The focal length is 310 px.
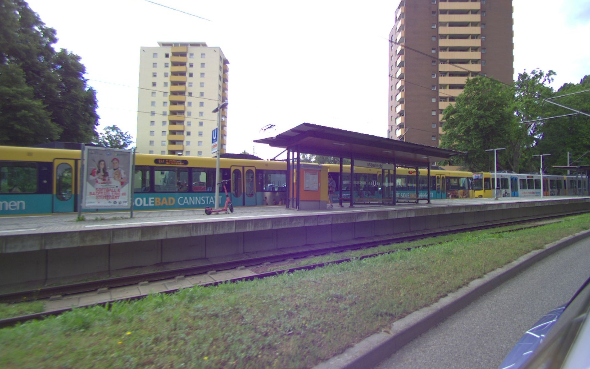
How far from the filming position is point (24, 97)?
635 inches

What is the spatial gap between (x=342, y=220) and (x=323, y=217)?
86cm

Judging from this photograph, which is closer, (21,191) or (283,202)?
(21,191)

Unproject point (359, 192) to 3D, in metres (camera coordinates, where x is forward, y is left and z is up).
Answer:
(20.79, -4.66, -0.73)

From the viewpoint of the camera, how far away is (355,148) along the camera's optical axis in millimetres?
14738

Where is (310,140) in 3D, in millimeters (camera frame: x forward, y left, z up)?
(13204, -833, 1665)

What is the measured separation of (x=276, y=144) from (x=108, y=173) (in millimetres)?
7211

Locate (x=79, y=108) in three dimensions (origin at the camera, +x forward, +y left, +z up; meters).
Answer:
(19.49, 13.51, 4.45)

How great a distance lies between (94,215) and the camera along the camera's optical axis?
1089 cm

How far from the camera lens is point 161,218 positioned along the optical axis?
9.21m

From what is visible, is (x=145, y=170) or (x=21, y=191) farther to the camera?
(x=145, y=170)

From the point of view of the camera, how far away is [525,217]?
19284 mm

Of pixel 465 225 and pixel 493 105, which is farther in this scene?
pixel 493 105

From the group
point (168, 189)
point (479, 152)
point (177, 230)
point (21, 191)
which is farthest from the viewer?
point (479, 152)

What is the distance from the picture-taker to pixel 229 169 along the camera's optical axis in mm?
15675

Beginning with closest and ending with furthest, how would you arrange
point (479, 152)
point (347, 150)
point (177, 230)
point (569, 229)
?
point (177, 230)
point (569, 229)
point (347, 150)
point (479, 152)

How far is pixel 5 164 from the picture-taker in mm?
12817

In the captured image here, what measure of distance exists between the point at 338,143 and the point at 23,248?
11055 millimetres

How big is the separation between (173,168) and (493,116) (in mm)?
39708

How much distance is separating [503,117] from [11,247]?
48.9 metres

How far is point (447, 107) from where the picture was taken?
44634 mm

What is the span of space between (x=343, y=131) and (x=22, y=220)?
11.3 metres

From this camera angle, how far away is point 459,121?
43.6 metres
